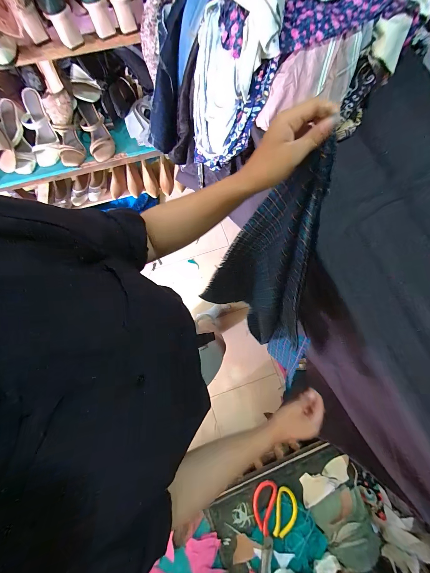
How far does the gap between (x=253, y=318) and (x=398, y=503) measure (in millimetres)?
602

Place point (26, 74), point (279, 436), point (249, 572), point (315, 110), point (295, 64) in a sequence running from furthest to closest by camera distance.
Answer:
point (26, 74) → point (249, 572) → point (295, 64) → point (279, 436) → point (315, 110)

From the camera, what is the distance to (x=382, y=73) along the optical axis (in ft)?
1.557

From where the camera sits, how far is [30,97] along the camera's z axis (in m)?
0.758

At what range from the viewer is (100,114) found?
31.62 inches

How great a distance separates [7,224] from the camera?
181 millimetres

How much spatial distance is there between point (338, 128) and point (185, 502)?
2.421 feet

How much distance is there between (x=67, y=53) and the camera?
611mm

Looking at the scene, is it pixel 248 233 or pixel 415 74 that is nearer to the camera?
pixel 248 233

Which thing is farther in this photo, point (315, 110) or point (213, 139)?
point (213, 139)

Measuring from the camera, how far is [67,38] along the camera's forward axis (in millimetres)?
594

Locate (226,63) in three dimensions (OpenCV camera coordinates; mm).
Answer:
(24, -460, 456)

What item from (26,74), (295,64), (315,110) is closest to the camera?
(315,110)

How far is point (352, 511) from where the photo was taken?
1.771 ft

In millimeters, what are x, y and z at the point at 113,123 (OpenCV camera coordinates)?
(-379, -613, 829)

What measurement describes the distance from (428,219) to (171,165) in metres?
1.140

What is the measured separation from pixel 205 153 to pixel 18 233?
0.560 m

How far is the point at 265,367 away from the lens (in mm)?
1250

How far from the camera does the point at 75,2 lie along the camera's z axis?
62.3cm

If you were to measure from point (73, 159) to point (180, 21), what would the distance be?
547mm

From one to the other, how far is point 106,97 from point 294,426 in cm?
113.6

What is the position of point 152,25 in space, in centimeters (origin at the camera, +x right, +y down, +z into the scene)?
(-14.6, -61.3, 52.0)

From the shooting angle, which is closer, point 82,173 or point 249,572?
point 249,572
